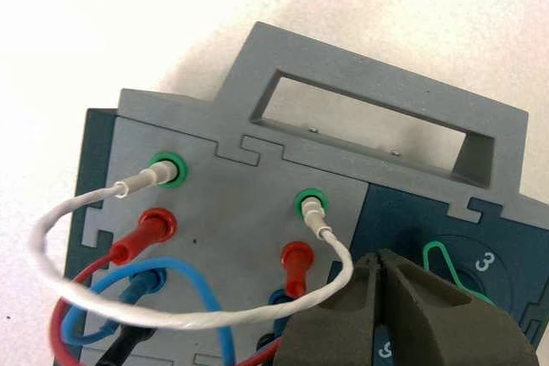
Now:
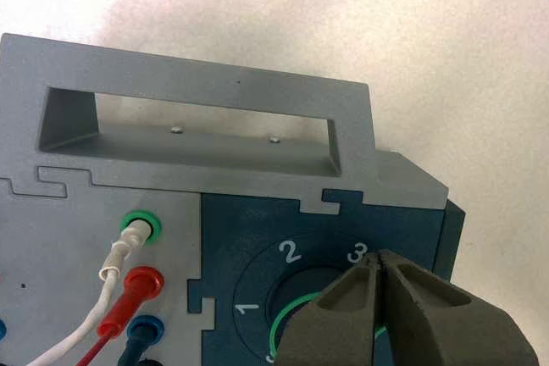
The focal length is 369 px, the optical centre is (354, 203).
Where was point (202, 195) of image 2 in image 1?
[370, 185]
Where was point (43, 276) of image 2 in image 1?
[213, 235]
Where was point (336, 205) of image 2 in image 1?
[478, 214]
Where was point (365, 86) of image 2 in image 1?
[526, 114]
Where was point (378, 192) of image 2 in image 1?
[515, 208]
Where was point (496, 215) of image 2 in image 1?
out of view
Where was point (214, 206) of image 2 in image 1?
[376, 197]
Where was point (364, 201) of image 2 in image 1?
[502, 214]
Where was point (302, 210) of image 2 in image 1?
[448, 214]
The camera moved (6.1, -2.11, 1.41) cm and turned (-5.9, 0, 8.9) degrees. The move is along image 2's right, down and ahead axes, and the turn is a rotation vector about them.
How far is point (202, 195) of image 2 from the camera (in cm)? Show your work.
Same point in image 1: (370, 185)
Lens distortion: small
Without the rotation = (370, 185) rotated by (5.9, 0, -8.9) degrees = (364, 144)
Shift in x = 364 - 202 = 162 px
Pixels from centre = 364 - 354 = 10 px
Depth = (focal length * move right - pixels from centre * move ahead) / shift = (369 * 6.1 - 10 * 1.41) / 162 = (2250.9 - 14.1) / 162 = 2236.8 / 162 = 13.8 cm
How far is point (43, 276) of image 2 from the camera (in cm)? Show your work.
Same point in image 1: (213, 235)
Lens distortion: small
Without the rotation = (213, 235) rotated by (5.9, 0, -8.9) degrees = (218, 218)
Shift in x = 218 - 43 = 175 px
Pixels from centre = 218 - 354 = -136 px
Depth = (focal length * move right - pixels from centre * move ahead) / shift = (369 * 6.1 - (-136) * 1.41) / 175 = (2250.9 - (-191.76)) / 175 = 2442.66 / 175 = 14.0 cm
